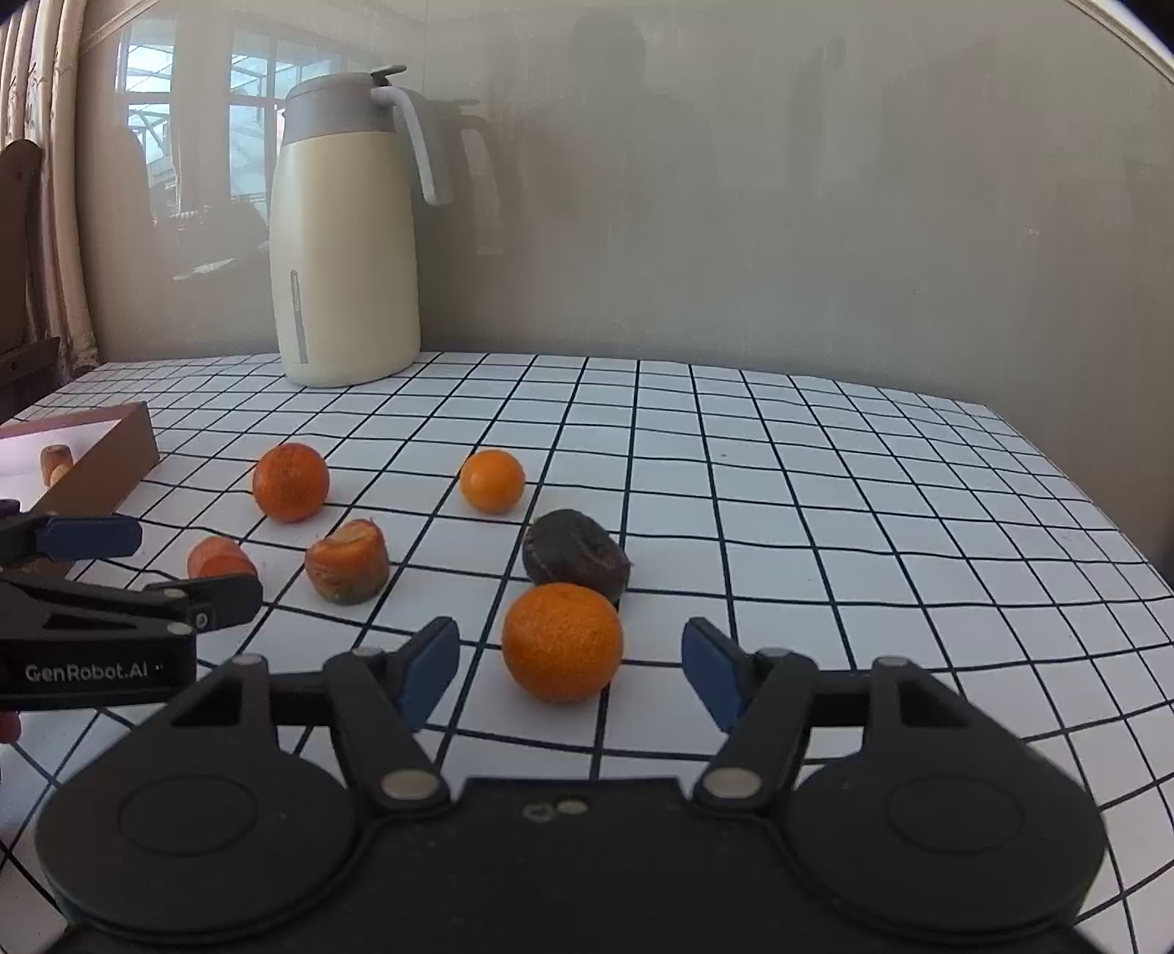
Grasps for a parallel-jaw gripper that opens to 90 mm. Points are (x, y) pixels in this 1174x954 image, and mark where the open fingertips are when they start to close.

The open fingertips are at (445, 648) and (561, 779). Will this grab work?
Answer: No

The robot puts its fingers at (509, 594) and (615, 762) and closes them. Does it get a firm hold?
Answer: Yes

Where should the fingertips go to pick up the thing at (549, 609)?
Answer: [[471, 666], [651, 666]]

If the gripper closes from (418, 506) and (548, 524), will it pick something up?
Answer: No

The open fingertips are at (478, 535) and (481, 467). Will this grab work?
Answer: Yes

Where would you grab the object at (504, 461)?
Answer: [[437, 485], [558, 503]]

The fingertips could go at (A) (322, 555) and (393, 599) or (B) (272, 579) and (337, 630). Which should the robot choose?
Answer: A

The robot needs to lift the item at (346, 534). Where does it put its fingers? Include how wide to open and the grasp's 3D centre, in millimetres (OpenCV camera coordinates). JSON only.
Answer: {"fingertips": [[312, 608], [398, 548]], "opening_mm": 49, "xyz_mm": [-89, 32, 213]}

